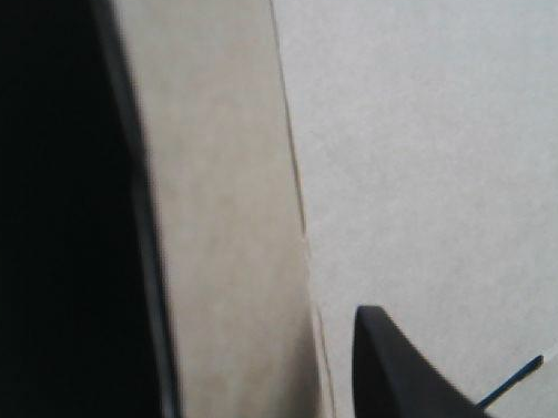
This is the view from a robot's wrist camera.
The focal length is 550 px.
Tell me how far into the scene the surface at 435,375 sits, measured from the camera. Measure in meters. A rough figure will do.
0.09 meters
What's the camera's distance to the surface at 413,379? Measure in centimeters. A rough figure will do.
9 centimeters
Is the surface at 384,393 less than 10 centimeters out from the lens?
yep
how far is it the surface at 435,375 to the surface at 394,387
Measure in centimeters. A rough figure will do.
1 centimeter
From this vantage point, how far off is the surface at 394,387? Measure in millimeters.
83 millimeters
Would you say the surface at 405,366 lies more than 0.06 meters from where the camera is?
yep
